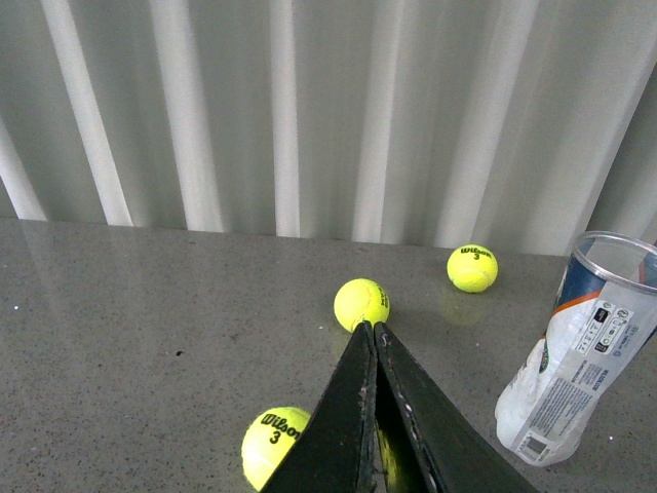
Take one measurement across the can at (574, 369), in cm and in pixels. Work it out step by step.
Physical span: about 21.4 cm
Edge pixels: (529, 463), (638, 239)
Span in the image = sqrt((638 - 529)^2 + (463 - 239)^2) = 249 px
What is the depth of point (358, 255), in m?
0.673
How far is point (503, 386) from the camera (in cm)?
45.0
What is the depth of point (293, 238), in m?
0.708
